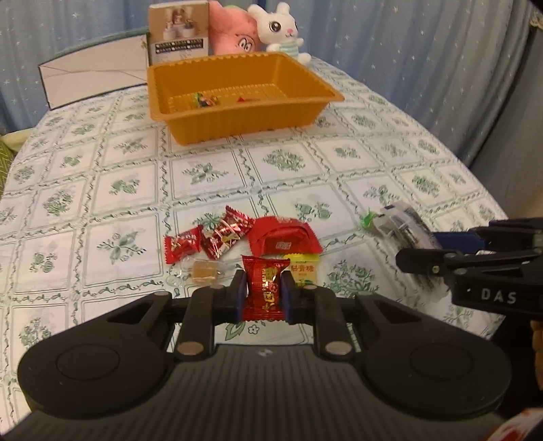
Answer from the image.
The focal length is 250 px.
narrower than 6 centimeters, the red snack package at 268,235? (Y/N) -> Y
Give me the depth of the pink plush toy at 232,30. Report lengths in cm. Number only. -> 47.6
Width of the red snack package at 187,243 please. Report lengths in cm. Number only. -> 2.0
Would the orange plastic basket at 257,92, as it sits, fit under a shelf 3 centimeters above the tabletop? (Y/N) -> N
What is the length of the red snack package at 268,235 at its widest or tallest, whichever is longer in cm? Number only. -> 6.0
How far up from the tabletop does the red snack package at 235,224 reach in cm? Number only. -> 1.6
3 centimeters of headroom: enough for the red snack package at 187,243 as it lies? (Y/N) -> Y
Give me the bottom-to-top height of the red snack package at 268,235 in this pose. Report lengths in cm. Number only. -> 3.0
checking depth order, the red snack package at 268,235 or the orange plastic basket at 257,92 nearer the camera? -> red snack package
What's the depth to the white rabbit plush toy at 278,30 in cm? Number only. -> 47.1
